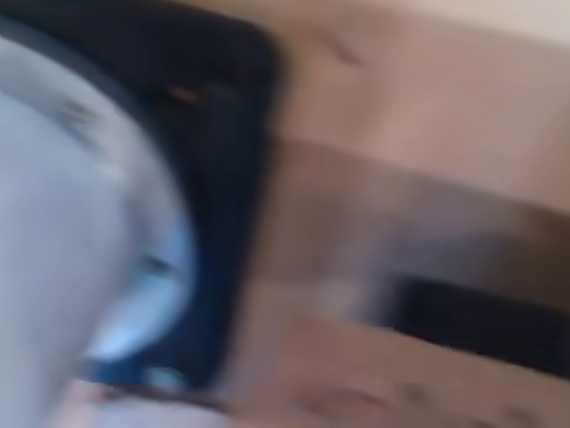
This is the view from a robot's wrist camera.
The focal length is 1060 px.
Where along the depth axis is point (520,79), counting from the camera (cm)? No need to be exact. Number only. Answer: 25
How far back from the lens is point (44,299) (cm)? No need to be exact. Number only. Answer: 24
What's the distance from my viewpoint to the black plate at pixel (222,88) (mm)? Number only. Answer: 264
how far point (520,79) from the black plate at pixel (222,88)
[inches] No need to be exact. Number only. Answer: 3
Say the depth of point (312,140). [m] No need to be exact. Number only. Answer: 0.27
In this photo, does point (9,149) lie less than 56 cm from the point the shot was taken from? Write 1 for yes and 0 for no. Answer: 1
